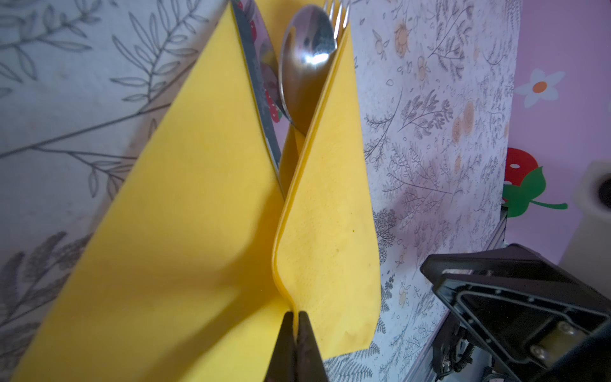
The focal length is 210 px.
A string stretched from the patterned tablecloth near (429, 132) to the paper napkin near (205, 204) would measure 211 mm.
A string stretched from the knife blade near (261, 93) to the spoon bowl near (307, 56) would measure 27 mm.
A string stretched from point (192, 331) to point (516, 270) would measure 211 mm.
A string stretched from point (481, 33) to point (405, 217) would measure 238 mm.
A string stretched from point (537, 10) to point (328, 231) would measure 596 mm.
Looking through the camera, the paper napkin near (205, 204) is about 82 mm away.
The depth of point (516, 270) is 153 mm.
